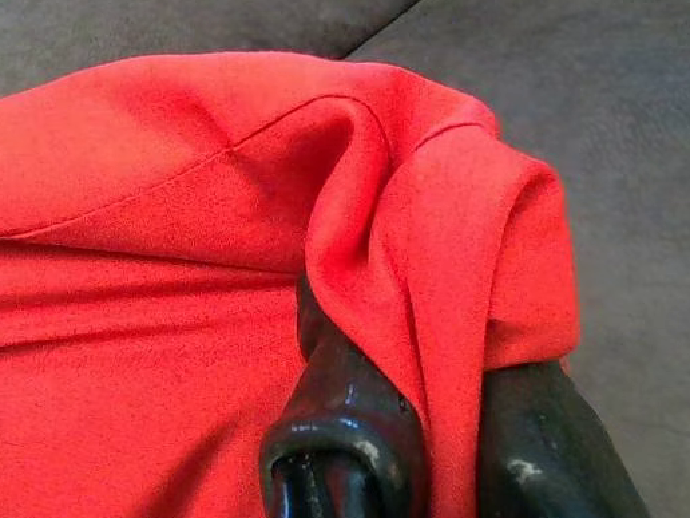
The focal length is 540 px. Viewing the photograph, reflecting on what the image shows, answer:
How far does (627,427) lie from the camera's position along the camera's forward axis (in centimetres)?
23.8

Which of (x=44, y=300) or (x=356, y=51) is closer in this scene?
(x=44, y=300)

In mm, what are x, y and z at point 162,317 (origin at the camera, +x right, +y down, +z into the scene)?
(-35, 11, 104)

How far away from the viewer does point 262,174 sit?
87mm

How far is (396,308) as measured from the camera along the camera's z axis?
6.5 centimetres

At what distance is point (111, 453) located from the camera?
99mm

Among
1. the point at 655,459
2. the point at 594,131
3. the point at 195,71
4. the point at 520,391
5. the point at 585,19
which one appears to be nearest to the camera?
the point at 520,391

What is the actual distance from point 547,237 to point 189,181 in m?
0.06

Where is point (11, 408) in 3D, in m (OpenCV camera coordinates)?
(-0.064, 0.029, 0.102)

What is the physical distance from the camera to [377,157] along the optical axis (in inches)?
3.06

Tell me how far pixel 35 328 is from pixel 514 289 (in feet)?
0.30

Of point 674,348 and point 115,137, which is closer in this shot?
point 115,137

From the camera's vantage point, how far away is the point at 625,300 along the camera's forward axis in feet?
0.86

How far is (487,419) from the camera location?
0.200 feet

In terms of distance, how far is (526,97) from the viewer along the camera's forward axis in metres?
0.35

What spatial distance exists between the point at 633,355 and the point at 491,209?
0.23 m

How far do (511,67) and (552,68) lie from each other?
2.8 cm

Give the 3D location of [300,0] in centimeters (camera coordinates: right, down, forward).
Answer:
(-3.7, -21.3, 43.5)

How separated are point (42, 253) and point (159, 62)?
0.145ft

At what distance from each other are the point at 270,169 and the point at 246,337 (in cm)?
3.5

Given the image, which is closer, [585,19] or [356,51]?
[585,19]

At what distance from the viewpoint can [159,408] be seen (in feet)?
0.33

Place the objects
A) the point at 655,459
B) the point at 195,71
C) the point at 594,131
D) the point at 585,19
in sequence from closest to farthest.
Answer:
1. the point at 195,71
2. the point at 655,459
3. the point at 594,131
4. the point at 585,19
